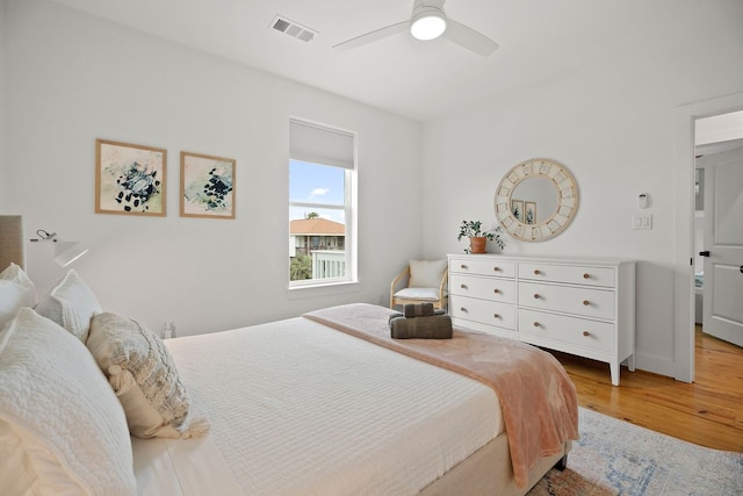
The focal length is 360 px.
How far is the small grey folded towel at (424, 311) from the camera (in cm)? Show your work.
Opposite edges: (402, 312), (444, 310)
Actual size ~ 23.8 cm
Apparent size = sqrt((444 - 402)**2 + (312 - 310)**2) = 42 px
Distance from the camera = focal length * actual size / apparent size = 360 * 23.8 / 42 = 204.0 cm
